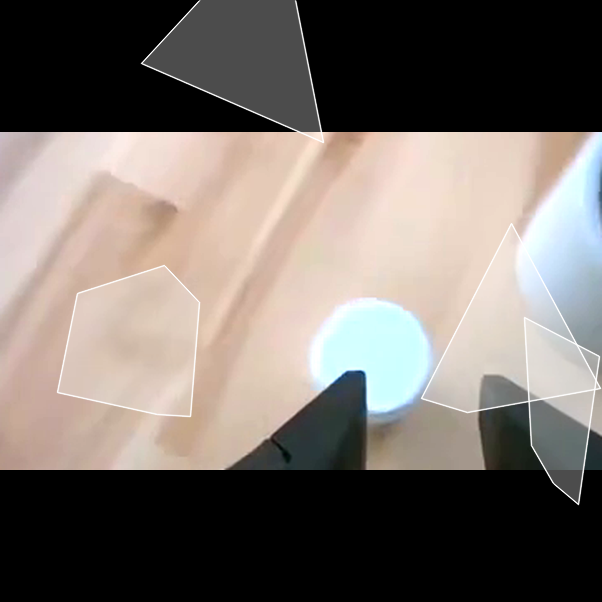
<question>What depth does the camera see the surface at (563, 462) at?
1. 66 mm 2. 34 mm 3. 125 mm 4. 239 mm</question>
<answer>1.</answer>
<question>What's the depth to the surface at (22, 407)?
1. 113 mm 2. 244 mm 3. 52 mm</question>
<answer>2.</answer>
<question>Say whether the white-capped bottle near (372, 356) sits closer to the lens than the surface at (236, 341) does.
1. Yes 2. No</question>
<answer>1.</answer>
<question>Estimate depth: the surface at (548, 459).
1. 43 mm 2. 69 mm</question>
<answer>2.</answer>
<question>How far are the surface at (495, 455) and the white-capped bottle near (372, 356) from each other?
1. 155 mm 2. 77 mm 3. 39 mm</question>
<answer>2.</answer>
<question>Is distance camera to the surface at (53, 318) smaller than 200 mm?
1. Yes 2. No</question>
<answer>2.</answer>
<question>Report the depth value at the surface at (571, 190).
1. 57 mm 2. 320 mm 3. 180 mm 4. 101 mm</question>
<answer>3.</answer>
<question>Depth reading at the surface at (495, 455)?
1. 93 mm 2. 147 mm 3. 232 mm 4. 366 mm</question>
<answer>1.</answer>
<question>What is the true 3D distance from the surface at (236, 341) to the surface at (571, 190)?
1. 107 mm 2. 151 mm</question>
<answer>2.</answer>
